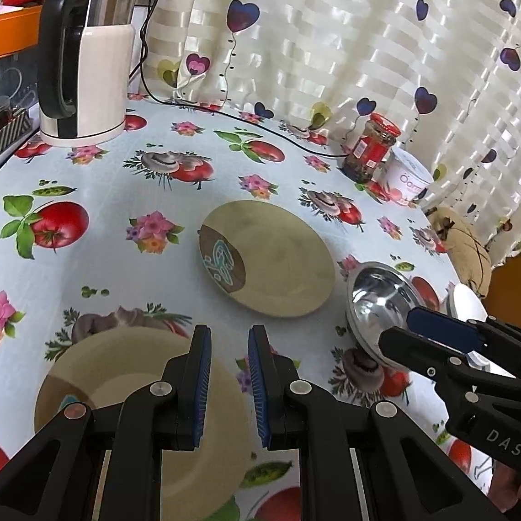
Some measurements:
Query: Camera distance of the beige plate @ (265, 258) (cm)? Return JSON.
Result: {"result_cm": 29.1}
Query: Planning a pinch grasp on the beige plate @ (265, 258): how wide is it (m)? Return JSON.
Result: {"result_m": 0.147}
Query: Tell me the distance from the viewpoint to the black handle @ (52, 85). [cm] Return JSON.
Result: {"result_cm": 21.3}
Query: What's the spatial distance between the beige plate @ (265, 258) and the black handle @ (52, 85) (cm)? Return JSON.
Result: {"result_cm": 30.4}
